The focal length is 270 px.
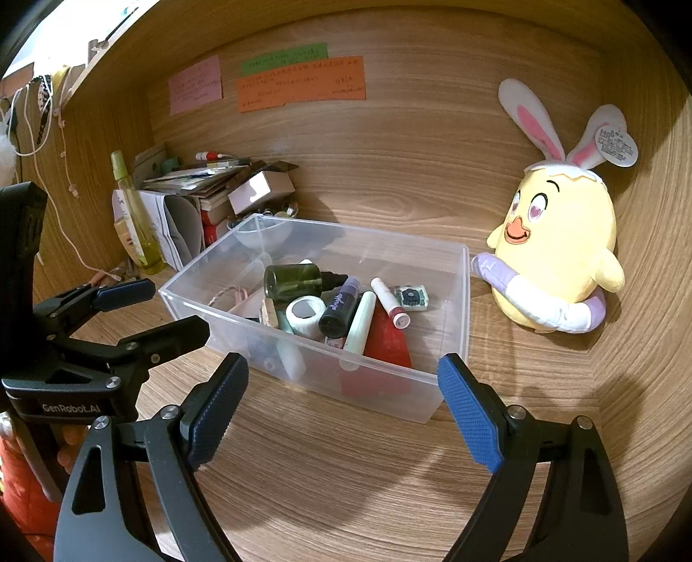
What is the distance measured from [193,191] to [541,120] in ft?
1.415

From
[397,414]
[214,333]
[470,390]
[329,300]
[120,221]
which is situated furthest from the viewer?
[120,221]

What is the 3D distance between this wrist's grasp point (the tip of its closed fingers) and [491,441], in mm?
82

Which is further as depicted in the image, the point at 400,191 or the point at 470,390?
the point at 400,191

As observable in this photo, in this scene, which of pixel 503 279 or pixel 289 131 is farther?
pixel 289 131

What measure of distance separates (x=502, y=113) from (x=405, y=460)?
1.222ft

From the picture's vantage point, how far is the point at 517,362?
215mm

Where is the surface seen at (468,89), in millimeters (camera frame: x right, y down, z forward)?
(152, -235, 227)

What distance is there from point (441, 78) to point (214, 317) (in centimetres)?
35.3

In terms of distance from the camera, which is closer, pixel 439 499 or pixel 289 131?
pixel 439 499

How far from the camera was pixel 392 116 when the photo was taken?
285 mm

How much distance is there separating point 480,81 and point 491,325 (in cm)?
28.9

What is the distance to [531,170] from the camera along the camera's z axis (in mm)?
201

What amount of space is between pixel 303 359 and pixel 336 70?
0.344 meters

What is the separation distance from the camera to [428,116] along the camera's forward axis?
0.880 ft

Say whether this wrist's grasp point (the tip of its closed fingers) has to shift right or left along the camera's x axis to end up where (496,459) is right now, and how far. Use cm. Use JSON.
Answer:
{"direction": "right", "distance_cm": 4.3}

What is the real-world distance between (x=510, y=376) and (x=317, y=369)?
0.179 m

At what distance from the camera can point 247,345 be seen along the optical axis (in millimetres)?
203

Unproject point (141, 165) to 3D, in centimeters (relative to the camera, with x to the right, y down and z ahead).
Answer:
(-36.5, -22.1, 34.7)

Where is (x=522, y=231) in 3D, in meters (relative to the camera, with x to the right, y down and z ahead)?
(0.170, -0.052, 0.206)

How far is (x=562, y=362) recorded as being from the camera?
202 mm

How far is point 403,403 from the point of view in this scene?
0.169 m

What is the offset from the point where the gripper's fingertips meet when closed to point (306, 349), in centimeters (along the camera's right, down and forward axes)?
(-2.3, 0.3, 3.5)

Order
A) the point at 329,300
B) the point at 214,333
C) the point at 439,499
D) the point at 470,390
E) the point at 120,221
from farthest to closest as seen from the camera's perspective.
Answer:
1. the point at 120,221
2. the point at 329,300
3. the point at 214,333
4. the point at 439,499
5. the point at 470,390

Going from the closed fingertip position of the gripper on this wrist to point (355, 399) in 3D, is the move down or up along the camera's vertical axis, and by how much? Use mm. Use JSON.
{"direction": "down", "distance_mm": 51}

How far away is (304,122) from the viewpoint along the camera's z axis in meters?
0.327

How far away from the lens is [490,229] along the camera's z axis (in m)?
0.325
